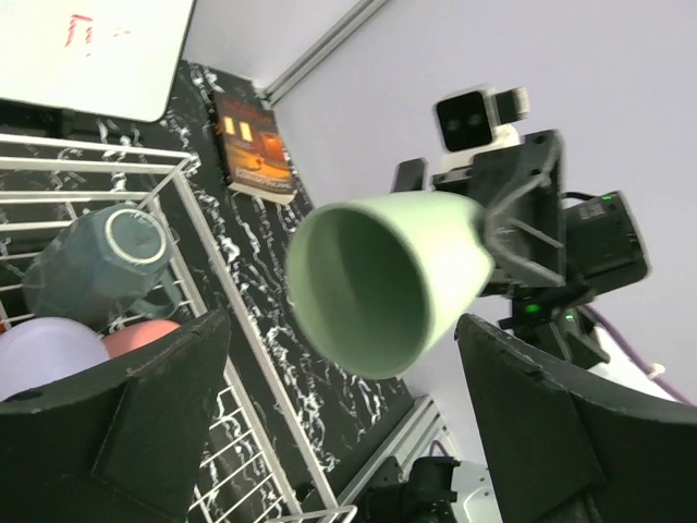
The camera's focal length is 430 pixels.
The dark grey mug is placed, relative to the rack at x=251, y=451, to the left in this shot.
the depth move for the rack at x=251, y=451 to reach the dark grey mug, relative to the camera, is closer
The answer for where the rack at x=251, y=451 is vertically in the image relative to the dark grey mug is down.
